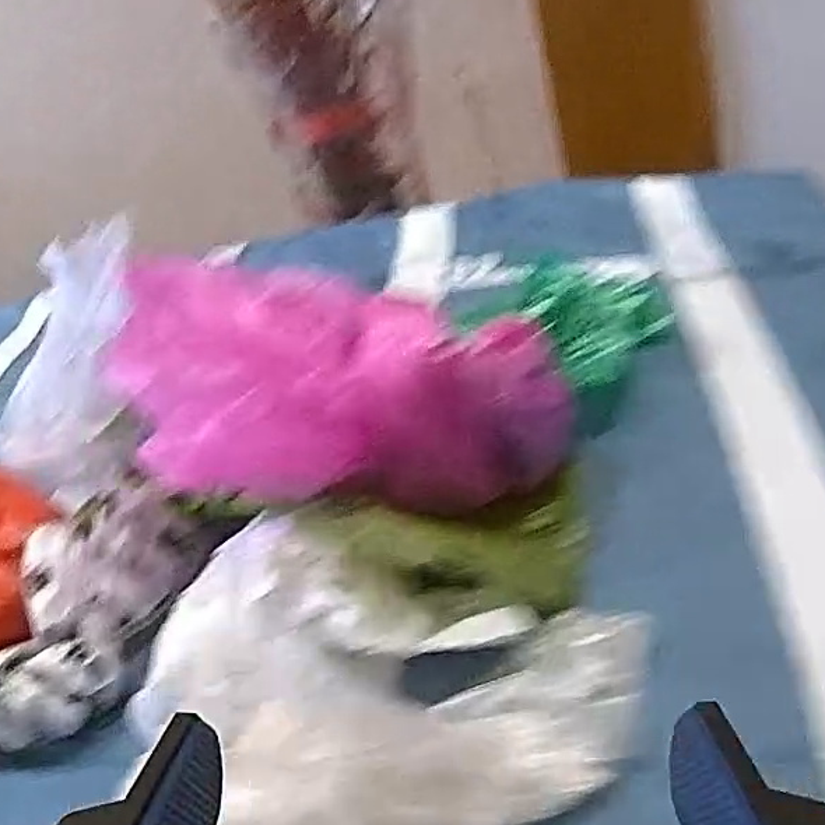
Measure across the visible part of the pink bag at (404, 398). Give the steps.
Real size: about 13.5 cm
Opposite edges: (109, 369), (572, 415)
Size in pixels = sqrt((572 - 109)^2 + (415 - 369)^2) = 465 px
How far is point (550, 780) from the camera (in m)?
0.178
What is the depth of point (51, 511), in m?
0.266
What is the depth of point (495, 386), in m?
0.238
